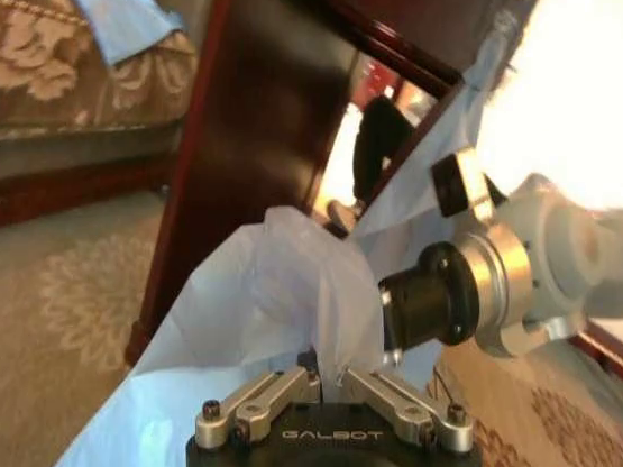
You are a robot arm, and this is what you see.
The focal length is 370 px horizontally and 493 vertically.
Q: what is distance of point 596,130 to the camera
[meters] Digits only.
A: 2.122
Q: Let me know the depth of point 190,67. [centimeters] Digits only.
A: 106.0
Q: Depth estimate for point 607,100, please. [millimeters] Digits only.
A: 2081
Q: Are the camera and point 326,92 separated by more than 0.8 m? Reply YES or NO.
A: YES.
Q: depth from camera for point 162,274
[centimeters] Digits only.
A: 72.2
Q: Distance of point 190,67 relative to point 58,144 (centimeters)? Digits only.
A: 39.4
